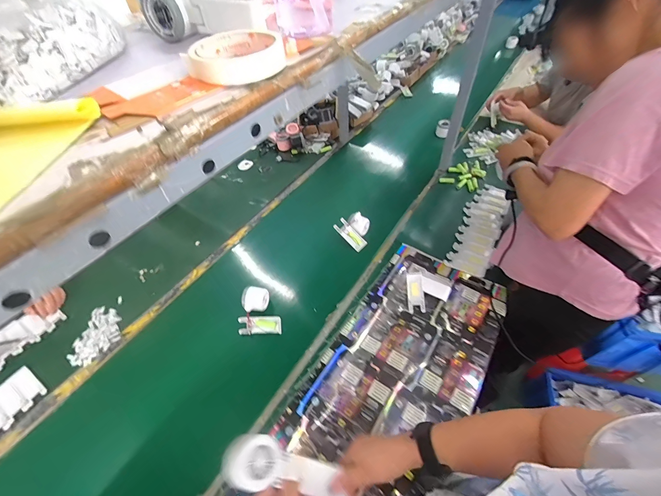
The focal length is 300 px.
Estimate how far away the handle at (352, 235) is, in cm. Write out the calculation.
Endpoints: (334, 224), (360, 251)
Actual size ≈ 11.4 cm
Size in the image = √((360 − 334)² + (251 − 224)²) = 37 px
Distance = focal length × actual size / size in the image = 300 × 11.4 / 37 = 92.4 cm
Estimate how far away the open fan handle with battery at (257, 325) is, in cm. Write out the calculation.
Endpoints: (238, 323), (281, 323)
Actual size ≈ 10.7 cm
Size in the image = 281 − 238 = 43 px
Distance = focal length × actual size / size in the image = 300 × 10.7 / 43 = 74.7 cm
